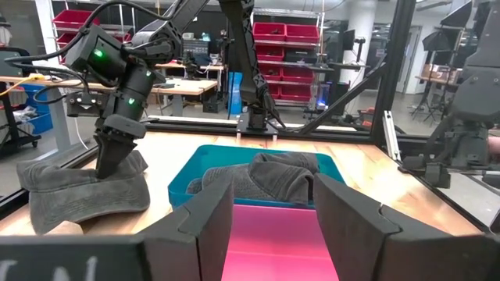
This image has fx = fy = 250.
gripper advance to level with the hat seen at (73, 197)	22 centimeters
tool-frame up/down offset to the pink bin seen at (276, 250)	down: 20 centimeters
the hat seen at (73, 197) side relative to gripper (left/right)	left
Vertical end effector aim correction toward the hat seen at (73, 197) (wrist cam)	down
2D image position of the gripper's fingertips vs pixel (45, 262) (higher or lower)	higher
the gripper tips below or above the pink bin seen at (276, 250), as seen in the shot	above
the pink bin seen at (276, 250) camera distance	34 centimeters
